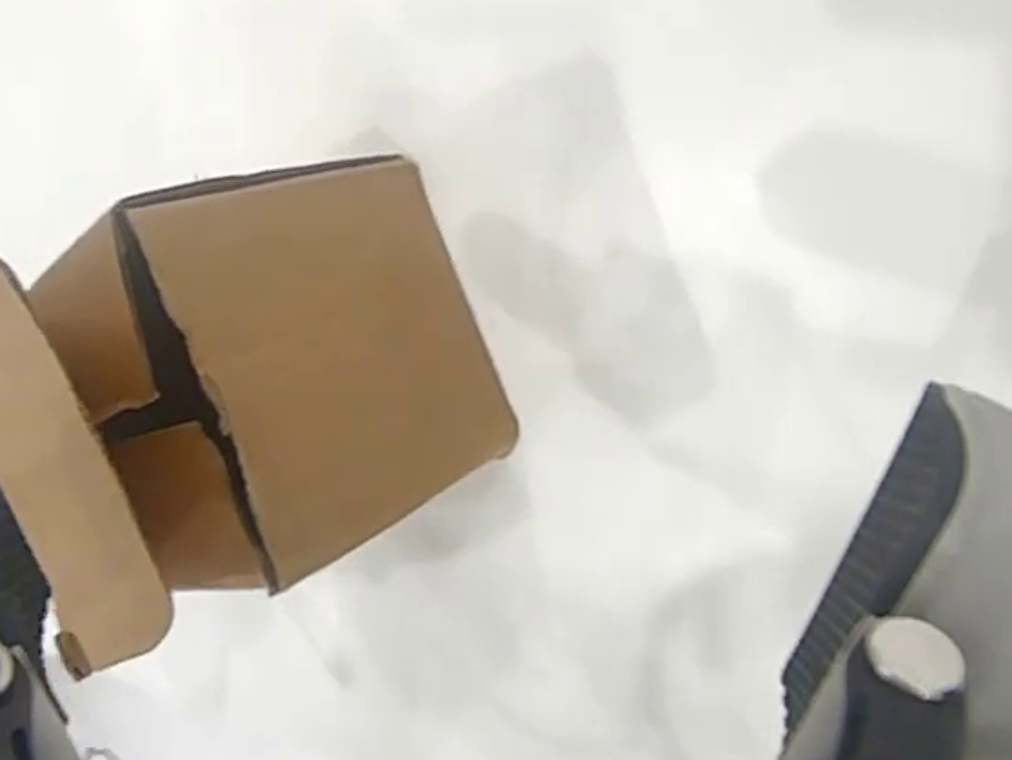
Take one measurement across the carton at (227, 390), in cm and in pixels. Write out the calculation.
Real size ≈ 7.8 cm
Edge pixels: (139, 196), (311, 573)
Apparent size = √((311 − 139)² + (573 − 196)²) = 414 px
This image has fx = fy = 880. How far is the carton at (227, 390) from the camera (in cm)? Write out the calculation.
Distance from the camera = focal length × real size / apparent size = 880 × 7.8 / 414 = 16.6 cm
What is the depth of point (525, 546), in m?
0.236
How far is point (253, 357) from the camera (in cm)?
16.6
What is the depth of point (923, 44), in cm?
14.0
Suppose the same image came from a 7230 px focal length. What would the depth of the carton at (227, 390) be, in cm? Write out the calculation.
Distance from the camera = focal length × real size / apparent size = 7230 × 7.8 / 414 = 136.2 cm
